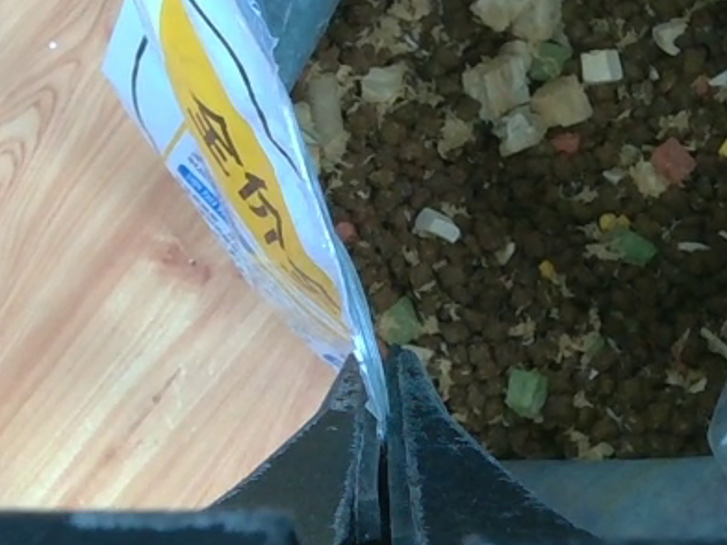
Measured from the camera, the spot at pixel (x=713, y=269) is 0.288 meters away.
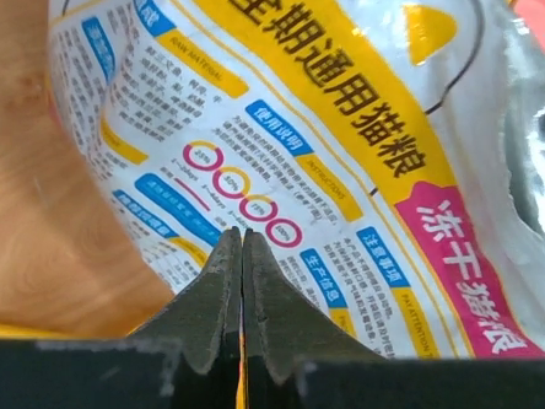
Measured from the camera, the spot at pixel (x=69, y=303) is 0.360 meters away.
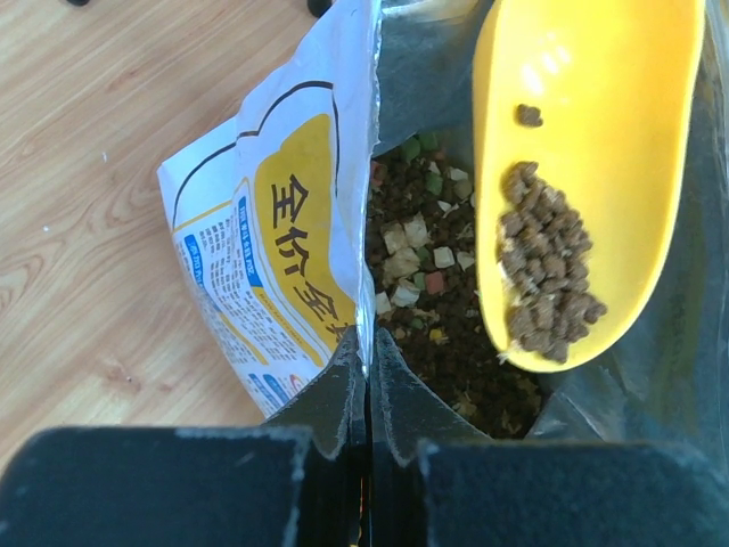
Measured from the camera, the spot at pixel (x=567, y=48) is 0.131 meters away.
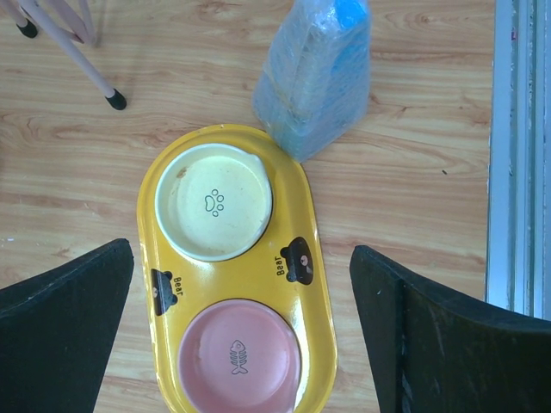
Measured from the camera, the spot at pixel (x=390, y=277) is 0.107 meters away.
